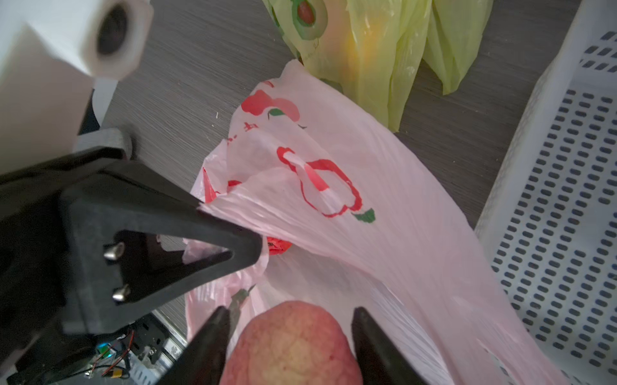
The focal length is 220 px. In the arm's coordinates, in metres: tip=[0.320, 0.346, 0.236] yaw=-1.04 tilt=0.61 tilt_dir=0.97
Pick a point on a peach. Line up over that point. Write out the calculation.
Peach: at (293, 346)
Going straight down, the gripper lands at: (298, 317)
Error right in the picture: about 0.004 m
Error up in the picture: about 0.000 m
Picture right, in the arm's axes = (cos(yaw), sin(yaw)) = (cos(-1.04), sin(-1.04)) = (0.506, -0.862)
Picture up, in the arm's axes = (-sin(yaw), cos(yaw)) = (0.862, 0.506)
Move = error right * picture right + error up * picture up = 0.004 * (0.506, -0.862) + 0.000 * (0.862, 0.506) = (0.002, -0.003) m
Goal = tip + move = (0.320, 0.346) + (0.002, -0.003) = (0.322, 0.343) m
Length of the move = sqrt(0.002^2 + (-0.003)^2) = 0.004 m
Lined up already (within 0.02 m)? 0.004 < 0.02, so yes
